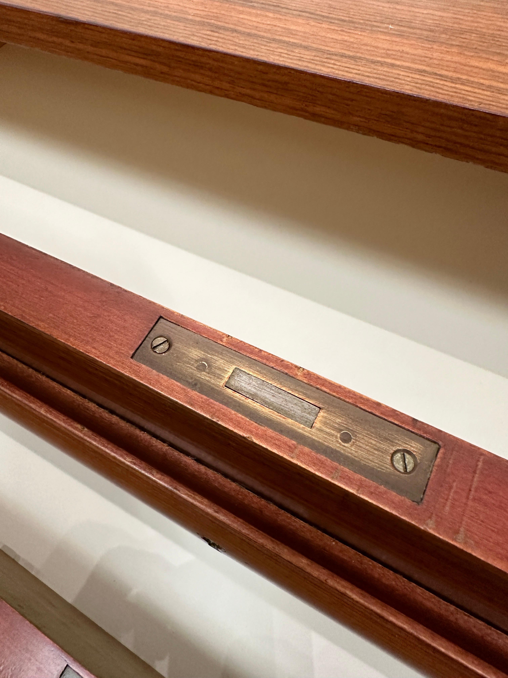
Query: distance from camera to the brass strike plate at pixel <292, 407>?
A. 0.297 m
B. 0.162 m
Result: B. 0.162 m
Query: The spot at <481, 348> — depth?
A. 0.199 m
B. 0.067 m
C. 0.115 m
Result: A. 0.199 m
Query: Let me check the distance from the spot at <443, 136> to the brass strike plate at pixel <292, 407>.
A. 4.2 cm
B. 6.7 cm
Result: B. 6.7 cm
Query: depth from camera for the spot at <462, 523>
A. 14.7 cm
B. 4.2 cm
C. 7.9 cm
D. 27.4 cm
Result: A. 14.7 cm
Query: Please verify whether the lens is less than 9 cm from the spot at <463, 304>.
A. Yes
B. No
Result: B. No
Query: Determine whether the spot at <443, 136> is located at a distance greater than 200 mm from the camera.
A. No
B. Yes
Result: A. No
